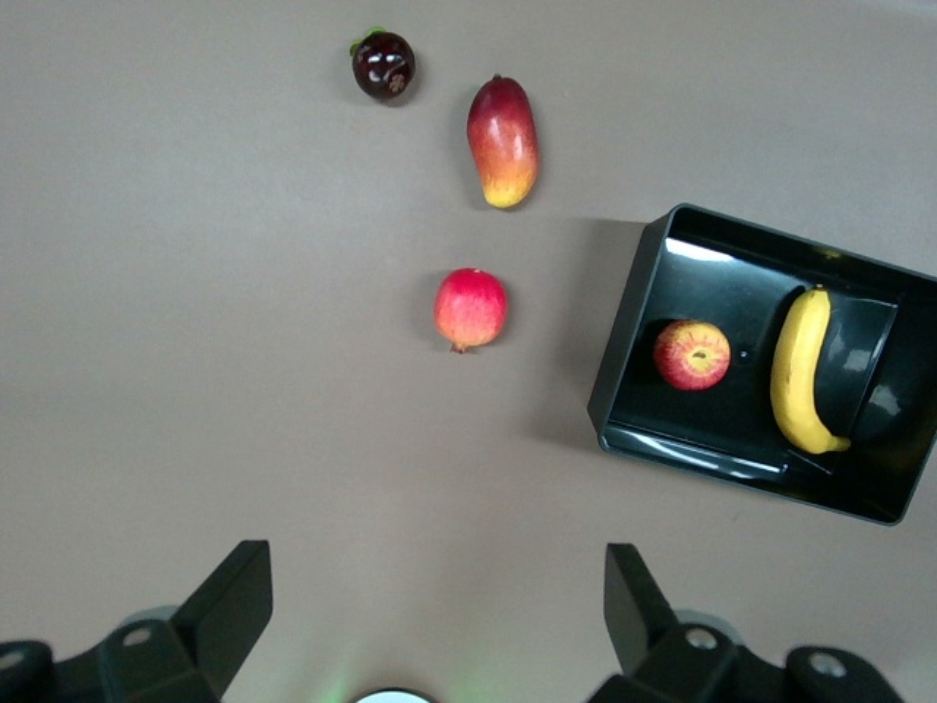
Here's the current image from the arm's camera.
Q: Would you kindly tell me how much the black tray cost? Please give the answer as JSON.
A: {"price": null, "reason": "The photo does not show what the black tray cost."}
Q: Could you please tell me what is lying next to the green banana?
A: The banana is yellow; an apple is beside it.
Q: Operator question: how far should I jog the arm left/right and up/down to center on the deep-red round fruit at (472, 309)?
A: 0.008 m to the right, then 0.074 m up.
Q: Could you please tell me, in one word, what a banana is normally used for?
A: Eating
